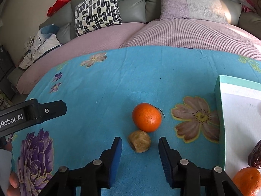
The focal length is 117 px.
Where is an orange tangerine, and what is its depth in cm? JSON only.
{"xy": [146, 117], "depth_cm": 12.4}
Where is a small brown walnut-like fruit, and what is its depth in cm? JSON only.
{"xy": [139, 141], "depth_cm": 11.7}
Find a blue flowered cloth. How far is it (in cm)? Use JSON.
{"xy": [105, 86], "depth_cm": 21.2}
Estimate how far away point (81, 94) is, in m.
0.216
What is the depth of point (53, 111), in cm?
10.3
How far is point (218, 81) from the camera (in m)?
0.126
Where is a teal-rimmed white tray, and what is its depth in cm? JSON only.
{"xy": [220, 116], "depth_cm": 10.8}
